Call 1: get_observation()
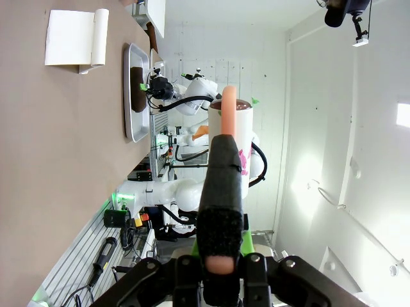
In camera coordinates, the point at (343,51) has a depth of 2.05 m.
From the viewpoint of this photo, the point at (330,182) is 2.47 m away.
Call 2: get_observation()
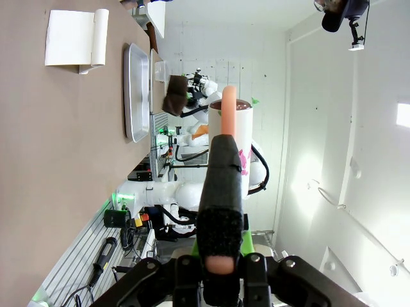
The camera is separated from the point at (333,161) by 2.41 m.
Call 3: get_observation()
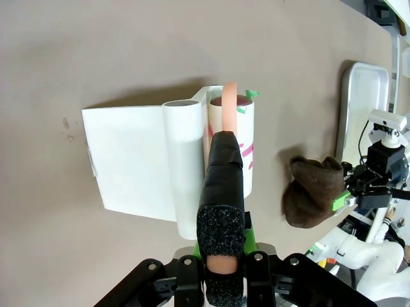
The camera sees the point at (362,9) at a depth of 1.99 m.
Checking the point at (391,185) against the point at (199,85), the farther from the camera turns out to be the point at (391,185).
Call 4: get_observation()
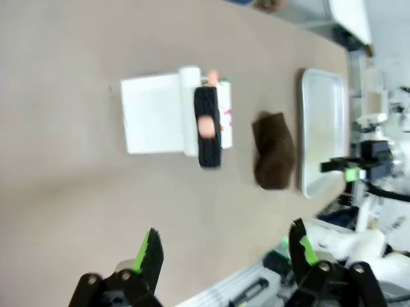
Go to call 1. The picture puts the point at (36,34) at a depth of 0.26 m.
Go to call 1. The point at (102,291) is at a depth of 0.73 m.
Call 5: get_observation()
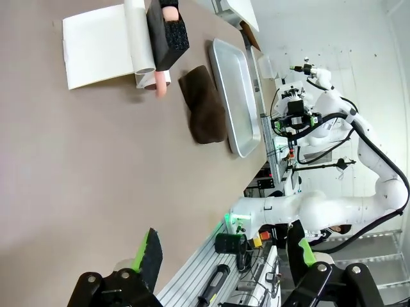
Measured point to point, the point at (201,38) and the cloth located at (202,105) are 0.25 m apart.
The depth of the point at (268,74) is 1.87 m.
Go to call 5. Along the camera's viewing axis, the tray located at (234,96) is 0.74 m out.
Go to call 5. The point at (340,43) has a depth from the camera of 2.76 m.
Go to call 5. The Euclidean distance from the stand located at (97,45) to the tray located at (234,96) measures 0.55 m.
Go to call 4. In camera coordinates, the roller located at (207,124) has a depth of 0.21 m.
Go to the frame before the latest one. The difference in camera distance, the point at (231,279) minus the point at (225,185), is 0.29 m.
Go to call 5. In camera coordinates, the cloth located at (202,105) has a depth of 0.47 m.
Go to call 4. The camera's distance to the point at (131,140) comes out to 0.31 m.
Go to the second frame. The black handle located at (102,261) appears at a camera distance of 0.76 m.
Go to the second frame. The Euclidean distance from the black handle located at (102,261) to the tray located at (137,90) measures 0.69 m.
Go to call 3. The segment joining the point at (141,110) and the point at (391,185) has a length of 0.40 m.
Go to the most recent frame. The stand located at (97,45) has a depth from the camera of 0.24 m.
